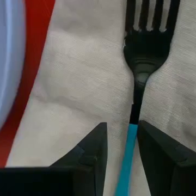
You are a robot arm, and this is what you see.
Operator: Should the hand be moved left or right to match up with the beige napkin @ x=75, y=81? Tell me briefly.
Robot: The beige napkin @ x=75, y=81? left.
Operator: Am I closer to the teal handle @ x=129, y=149 or to the fork @ x=146, y=49? Answer in a sentence.
Robot: It's the teal handle that's closer.
Operator: Along the gripper frame's vertical axis, how far is the beige napkin @ x=75, y=81 from where the gripper points (meters)? A rough figure will do. Answer in a sentence.
Robot: The beige napkin @ x=75, y=81 is 0.03 m up.
